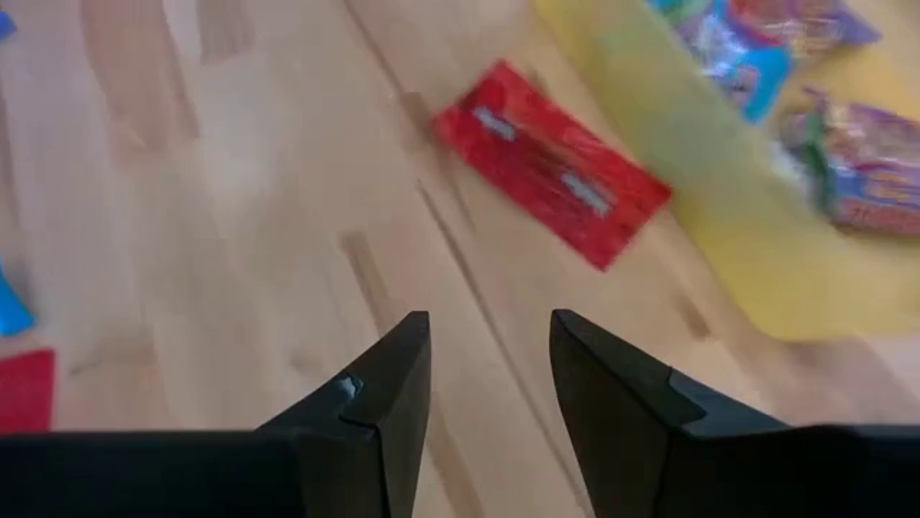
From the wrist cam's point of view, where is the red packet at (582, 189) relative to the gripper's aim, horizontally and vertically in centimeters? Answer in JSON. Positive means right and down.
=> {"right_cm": 4.8, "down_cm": -0.8}
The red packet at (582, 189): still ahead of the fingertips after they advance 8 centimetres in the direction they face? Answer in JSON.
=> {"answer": true}
